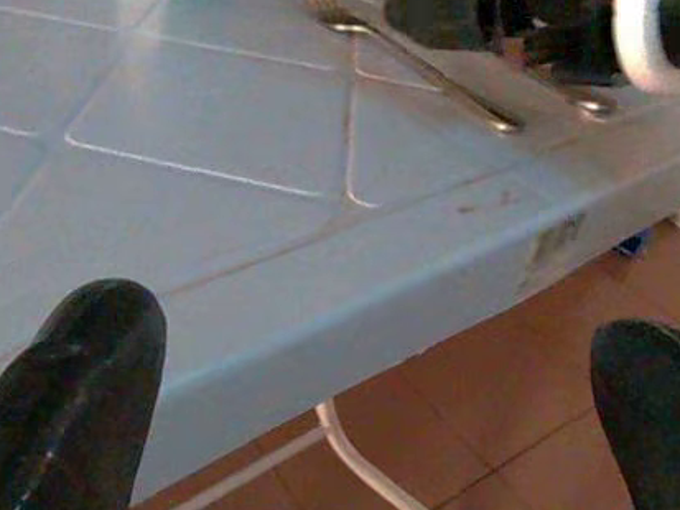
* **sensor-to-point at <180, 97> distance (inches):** 10.7
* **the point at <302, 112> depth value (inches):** 10.7
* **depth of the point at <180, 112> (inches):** 10.3
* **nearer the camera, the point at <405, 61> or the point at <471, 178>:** point at <471, 178>
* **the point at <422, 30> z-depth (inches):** 10.8
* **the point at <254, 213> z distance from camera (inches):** 8.4
